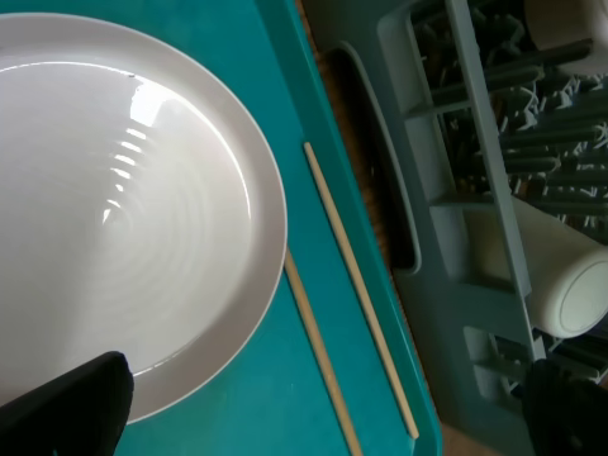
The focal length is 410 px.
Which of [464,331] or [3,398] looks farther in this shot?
[464,331]

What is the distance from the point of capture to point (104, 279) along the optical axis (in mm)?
214

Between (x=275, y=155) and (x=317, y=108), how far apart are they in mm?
38

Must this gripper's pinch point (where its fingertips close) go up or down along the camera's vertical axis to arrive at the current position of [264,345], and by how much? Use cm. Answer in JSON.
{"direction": "down", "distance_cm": 3.9}

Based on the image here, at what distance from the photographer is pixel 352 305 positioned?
284 millimetres

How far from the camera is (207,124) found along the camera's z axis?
223mm

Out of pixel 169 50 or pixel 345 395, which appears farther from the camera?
pixel 345 395

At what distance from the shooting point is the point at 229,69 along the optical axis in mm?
233

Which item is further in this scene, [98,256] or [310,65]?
[310,65]

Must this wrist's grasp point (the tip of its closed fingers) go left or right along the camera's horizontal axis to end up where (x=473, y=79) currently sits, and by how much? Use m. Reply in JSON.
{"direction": "right", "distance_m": 0.072}

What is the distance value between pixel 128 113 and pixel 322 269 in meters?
0.144

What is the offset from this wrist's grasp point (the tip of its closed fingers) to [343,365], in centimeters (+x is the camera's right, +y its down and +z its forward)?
(2.3, 6.2, 19.0)

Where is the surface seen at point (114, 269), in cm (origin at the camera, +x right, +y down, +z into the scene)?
(-9.6, 2.1, 21.5)

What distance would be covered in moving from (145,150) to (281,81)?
0.088 meters

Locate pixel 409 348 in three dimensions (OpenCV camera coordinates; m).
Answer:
(0.077, 0.087, 0.292)

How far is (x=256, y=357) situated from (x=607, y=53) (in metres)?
0.298

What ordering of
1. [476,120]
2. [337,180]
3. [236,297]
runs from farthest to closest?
[337,180] → [236,297] → [476,120]

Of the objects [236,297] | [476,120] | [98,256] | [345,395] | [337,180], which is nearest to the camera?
[476,120]

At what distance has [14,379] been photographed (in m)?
0.200

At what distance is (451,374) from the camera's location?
0.973ft

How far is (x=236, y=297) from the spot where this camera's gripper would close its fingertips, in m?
0.149

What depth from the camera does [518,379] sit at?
0.243 metres

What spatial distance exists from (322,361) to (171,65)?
19.8cm

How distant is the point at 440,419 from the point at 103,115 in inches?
13.02

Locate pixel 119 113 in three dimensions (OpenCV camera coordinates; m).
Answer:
(-0.090, -0.056, 0.208)

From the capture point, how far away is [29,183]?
0.644ft

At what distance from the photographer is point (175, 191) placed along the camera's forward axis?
0.224 m
